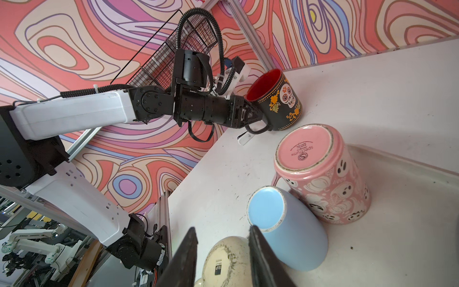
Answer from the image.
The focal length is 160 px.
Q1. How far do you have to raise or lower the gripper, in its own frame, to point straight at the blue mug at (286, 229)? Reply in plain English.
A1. Go 7.7 cm down.

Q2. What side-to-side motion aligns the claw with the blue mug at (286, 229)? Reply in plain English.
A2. Just about 7.7 cm right.

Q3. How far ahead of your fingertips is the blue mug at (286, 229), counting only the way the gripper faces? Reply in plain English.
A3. Approx. 6.0 cm.

